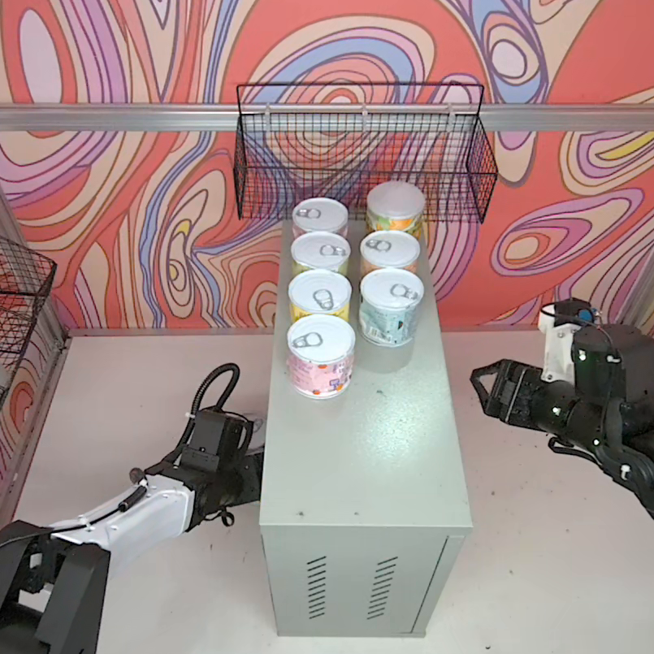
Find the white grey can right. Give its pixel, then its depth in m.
(322, 348), 0.653 m
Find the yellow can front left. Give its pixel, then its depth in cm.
(310, 292), 70.6 cm
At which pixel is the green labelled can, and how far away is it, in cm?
(316, 250), 76.1 cm
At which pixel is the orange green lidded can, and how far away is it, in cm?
(399, 205), 78.3 cm
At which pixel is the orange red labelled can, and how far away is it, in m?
(383, 249), 0.762 m
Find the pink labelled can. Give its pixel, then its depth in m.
(315, 214), 0.807 m
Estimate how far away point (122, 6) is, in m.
0.83
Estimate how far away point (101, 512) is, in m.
0.55
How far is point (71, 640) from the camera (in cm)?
45.1
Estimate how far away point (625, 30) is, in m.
0.86
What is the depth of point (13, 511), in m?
0.97
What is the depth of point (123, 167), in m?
1.00
